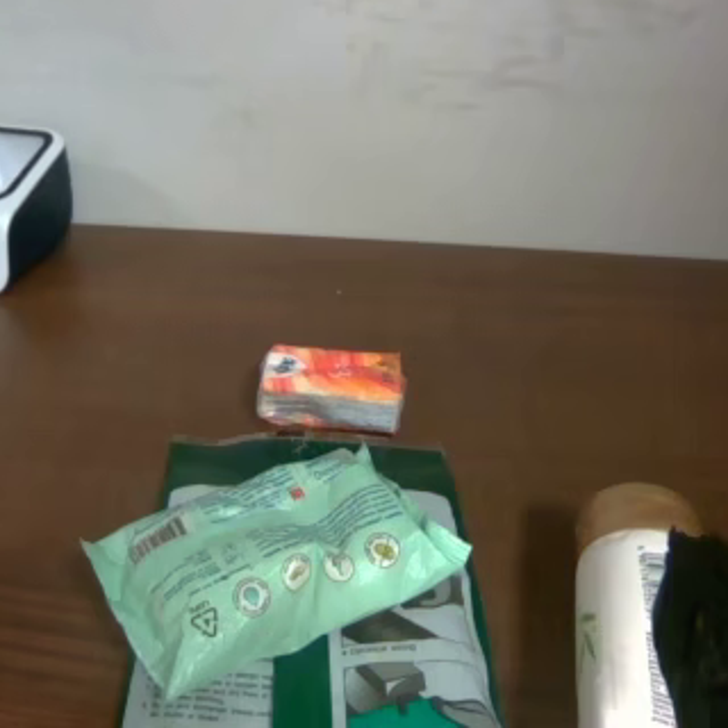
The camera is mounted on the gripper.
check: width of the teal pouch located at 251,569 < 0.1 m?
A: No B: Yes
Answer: B
